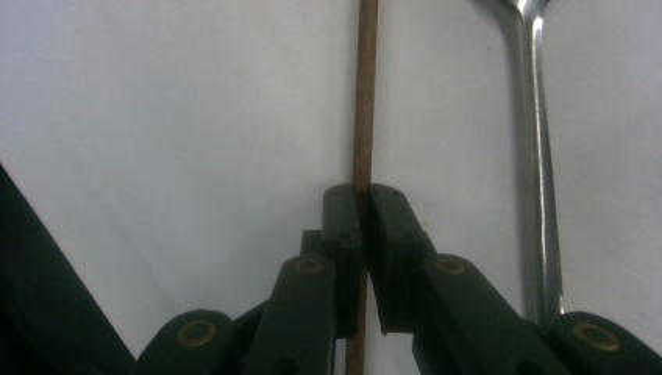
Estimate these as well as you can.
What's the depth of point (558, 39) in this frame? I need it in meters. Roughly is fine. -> 0.11 m
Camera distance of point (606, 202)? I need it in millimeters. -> 114 mm
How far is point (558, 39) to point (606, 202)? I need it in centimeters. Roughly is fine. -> 6 cm
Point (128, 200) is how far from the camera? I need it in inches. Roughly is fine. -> 4 in
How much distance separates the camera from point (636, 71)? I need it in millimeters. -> 109 mm
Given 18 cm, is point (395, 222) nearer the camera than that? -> yes
